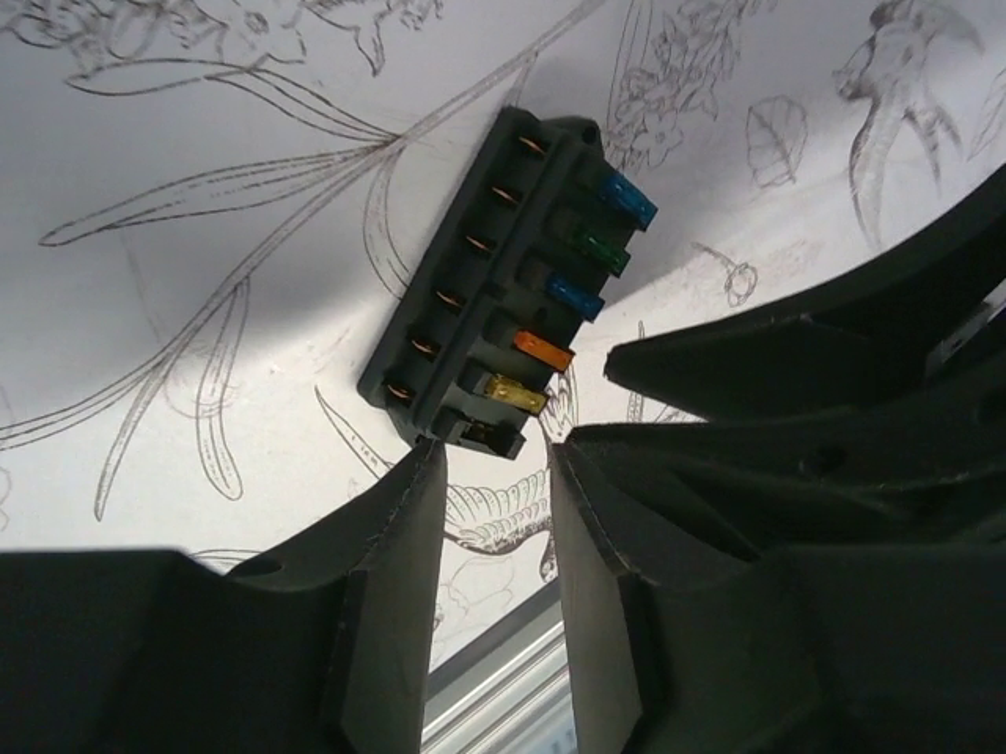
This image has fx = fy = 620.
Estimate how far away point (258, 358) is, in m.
0.164
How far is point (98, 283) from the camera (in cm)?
13.5
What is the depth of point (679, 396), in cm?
20.4
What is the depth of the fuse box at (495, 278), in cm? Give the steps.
Real size ≈ 5.0 cm
Edges: (429, 244), (582, 324)
Size in pixels = √((582 − 429)² + (324 − 244)²) = 173 px
Depth = focal length × real size / size in pixels = 620 × 5.0 / 173 = 17.9 cm
